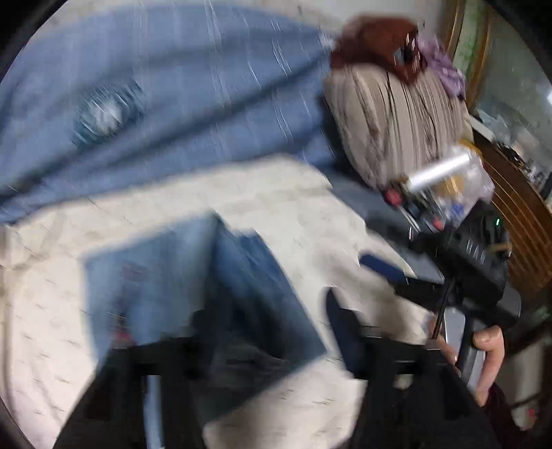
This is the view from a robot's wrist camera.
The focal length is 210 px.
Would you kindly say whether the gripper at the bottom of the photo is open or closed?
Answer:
The gripper is open, with a gap between its two dark fingers.
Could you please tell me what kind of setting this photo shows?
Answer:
It shows a bed in a bedroom, with clothing and other items lying on it.
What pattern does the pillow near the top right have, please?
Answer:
Thin vertical stripes
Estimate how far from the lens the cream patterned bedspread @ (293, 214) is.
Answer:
0.380 m
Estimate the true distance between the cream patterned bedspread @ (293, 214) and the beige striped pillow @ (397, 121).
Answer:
0.327 m
